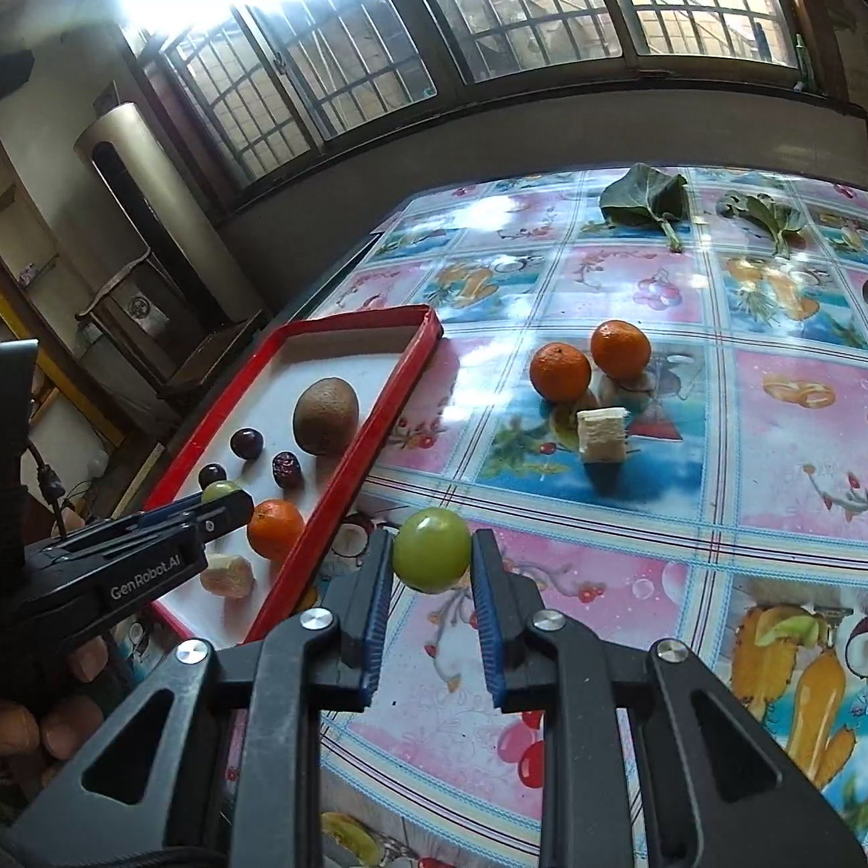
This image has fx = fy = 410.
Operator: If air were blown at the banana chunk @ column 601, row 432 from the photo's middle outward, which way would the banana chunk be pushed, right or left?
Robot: right
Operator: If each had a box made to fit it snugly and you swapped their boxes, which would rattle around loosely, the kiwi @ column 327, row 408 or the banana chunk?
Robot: the banana chunk
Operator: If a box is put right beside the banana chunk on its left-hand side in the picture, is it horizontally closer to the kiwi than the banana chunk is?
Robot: yes
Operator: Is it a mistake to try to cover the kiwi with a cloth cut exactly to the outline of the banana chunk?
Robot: yes
